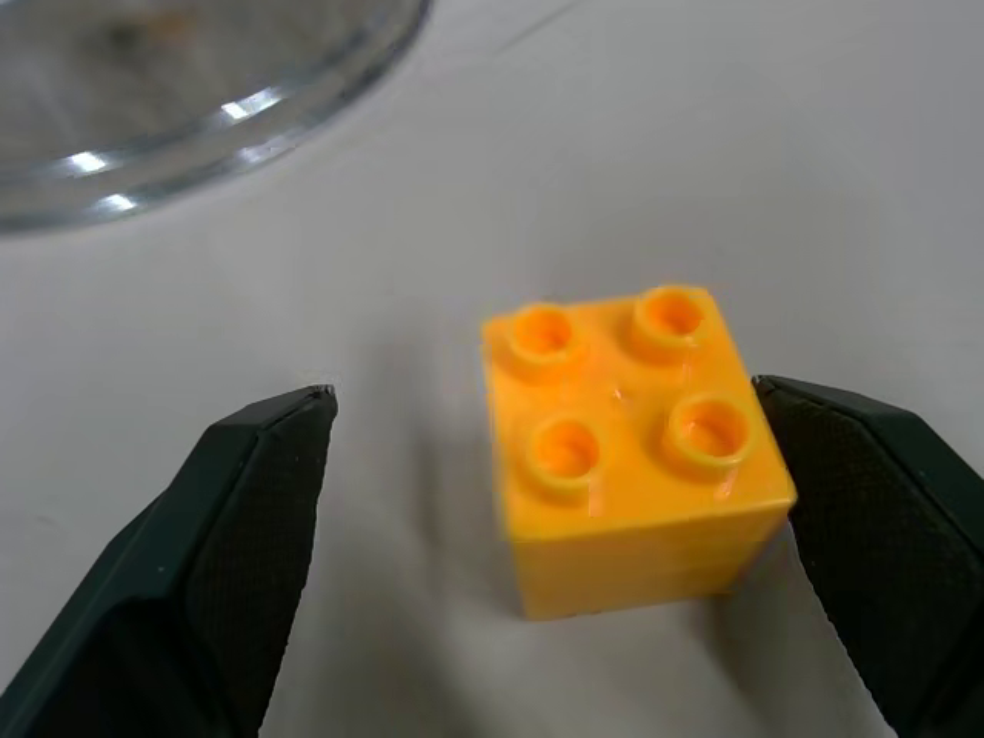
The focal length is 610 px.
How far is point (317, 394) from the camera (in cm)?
9.3
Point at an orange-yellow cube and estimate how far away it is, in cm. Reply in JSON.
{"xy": [648, 485], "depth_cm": 7.2}
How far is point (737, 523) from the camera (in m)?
0.073
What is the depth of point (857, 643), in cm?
7.3
